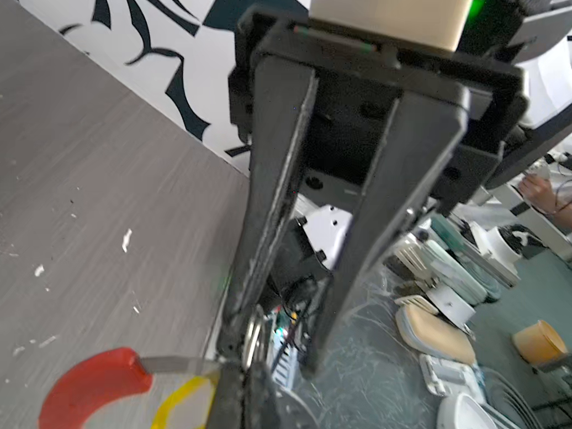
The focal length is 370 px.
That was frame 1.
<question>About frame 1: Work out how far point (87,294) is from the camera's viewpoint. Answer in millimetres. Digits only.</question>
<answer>402</answer>
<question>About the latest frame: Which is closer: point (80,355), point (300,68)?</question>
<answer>point (300,68)</answer>
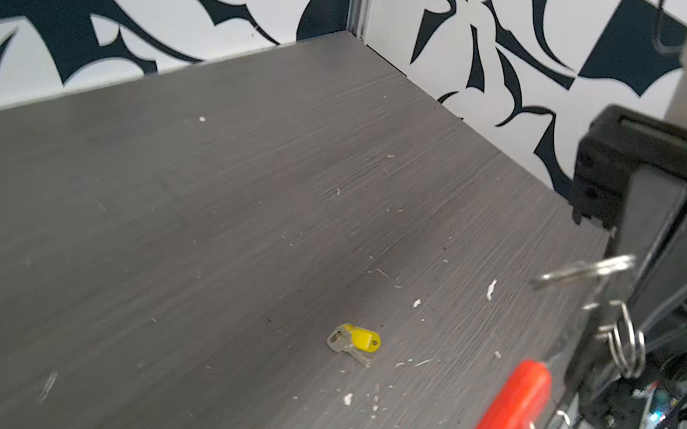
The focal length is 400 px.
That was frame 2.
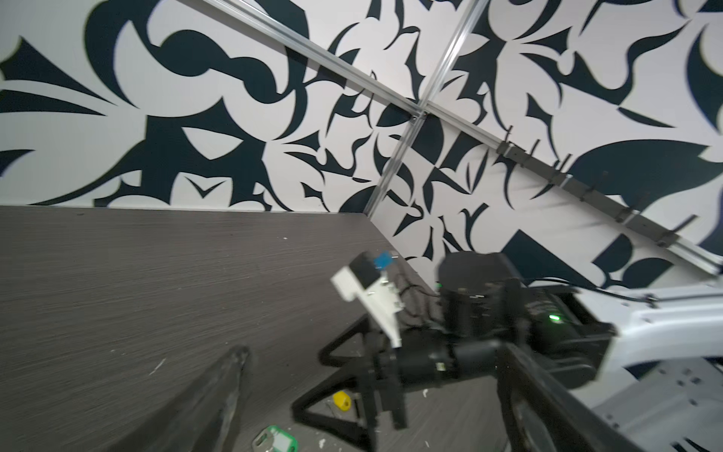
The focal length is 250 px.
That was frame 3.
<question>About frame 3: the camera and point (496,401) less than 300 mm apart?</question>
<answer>No.</answer>
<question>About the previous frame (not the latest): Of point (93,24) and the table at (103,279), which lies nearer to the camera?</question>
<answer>table at (103,279)</answer>
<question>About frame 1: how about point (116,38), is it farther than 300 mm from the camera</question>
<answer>Yes.</answer>
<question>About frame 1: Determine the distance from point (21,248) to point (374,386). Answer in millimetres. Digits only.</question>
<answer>532</answer>
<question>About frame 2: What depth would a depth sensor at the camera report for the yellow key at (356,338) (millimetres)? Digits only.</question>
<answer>434</answer>
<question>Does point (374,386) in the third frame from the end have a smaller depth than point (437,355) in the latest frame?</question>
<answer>No.</answer>
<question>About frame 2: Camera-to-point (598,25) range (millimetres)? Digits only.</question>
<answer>581</answer>
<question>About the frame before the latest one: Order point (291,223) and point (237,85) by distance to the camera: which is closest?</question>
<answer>point (291,223)</answer>
